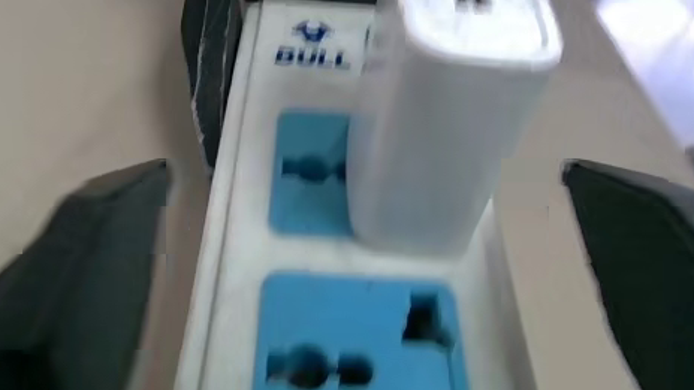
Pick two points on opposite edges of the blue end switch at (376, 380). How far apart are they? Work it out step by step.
Physical span ≈ 3.4 cm
Endpoints: (254, 378), (466, 382)
Apparent span = sqrt((466 - 254)^2 + (382 - 378)^2) = 212 px
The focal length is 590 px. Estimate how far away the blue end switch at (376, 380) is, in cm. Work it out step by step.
Distance = focal length * physical span / apparent span = 590 * 3.4 / 212 = 9.5 cm
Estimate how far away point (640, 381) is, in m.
0.08
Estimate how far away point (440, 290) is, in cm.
10.7
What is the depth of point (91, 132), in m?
0.17
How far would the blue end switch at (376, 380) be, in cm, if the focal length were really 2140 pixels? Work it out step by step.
Distance = focal length * physical span / apparent span = 2140 * 3.4 / 212 = 34.3 cm
